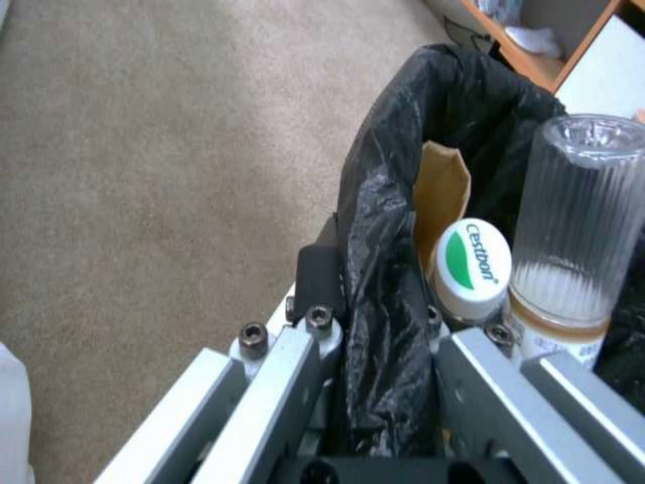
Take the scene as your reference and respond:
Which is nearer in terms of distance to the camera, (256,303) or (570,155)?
(570,155)

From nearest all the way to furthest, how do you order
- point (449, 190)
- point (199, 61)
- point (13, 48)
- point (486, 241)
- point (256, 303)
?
point (486, 241) → point (449, 190) → point (256, 303) → point (13, 48) → point (199, 61)

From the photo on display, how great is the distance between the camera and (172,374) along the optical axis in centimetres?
40.7

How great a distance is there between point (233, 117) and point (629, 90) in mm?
936

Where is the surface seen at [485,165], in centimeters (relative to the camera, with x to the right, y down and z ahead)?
(8.5, -3.1, 17.2)

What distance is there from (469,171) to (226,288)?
0.393 metres

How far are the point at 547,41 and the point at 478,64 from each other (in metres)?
1.208

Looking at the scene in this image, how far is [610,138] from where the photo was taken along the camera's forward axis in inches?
5.53

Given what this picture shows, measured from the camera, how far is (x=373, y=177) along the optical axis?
111 millimetres

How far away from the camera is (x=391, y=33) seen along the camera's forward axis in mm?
1186

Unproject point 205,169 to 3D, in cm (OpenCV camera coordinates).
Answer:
(-21.0, -10.0, 58.6)

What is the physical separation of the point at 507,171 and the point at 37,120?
655 mm

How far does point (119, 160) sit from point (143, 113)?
0.101m

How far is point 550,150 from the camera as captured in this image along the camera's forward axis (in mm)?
146

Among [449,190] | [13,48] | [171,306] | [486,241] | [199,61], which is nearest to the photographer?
[486,241]

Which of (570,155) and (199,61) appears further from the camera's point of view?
(199,61)

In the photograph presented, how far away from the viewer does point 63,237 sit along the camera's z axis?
440mm

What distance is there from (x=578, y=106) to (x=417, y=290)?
41.58 inches

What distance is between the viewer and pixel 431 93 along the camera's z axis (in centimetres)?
14.1

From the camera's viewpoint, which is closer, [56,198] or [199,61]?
[56,198]

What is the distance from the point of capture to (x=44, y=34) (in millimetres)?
603

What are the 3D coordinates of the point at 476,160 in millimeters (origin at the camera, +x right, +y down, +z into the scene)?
(80, -33, 172)

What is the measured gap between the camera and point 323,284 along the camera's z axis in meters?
0.102
